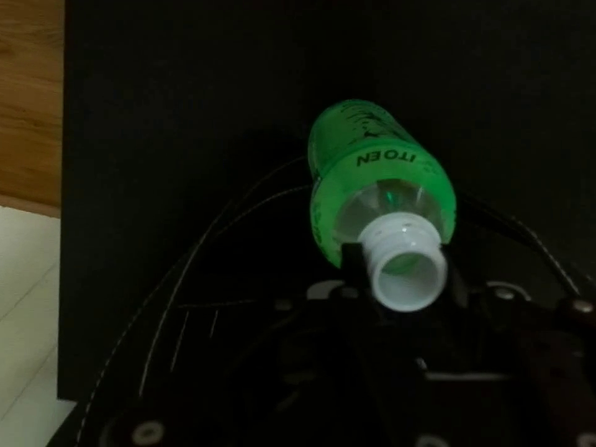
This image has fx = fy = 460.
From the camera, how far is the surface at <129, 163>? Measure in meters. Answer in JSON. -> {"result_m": 0.388}
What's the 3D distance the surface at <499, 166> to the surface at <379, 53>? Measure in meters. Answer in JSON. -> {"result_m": 0.139}
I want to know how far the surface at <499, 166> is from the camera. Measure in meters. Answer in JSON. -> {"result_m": 0.379}
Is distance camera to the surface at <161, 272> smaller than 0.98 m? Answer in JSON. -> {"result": true}
